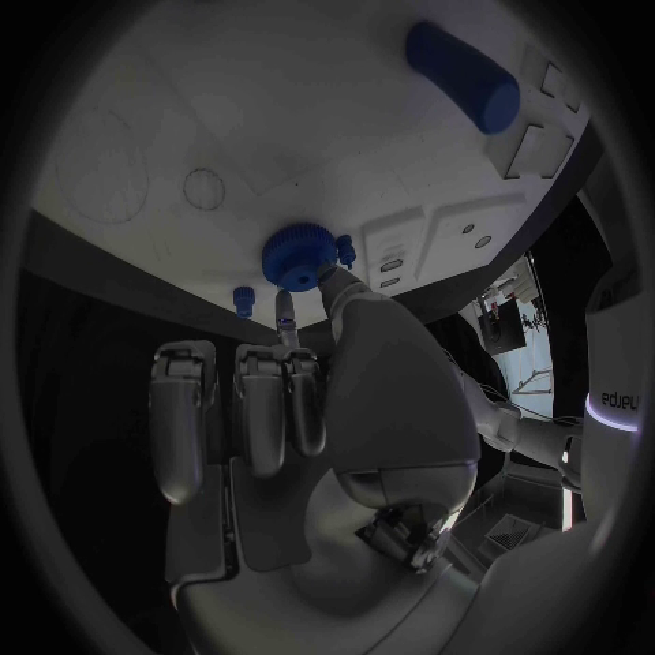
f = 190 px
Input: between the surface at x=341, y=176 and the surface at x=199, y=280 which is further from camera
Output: The surface at x=199, y=280.
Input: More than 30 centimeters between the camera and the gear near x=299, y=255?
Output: No.
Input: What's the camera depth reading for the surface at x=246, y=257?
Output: About 13 centimeters.
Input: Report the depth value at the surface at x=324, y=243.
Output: About 12 centimeters.
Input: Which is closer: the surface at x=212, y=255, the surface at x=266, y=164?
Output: The surface at x=266, y=164.
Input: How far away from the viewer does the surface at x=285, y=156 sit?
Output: About 6 centimeters.
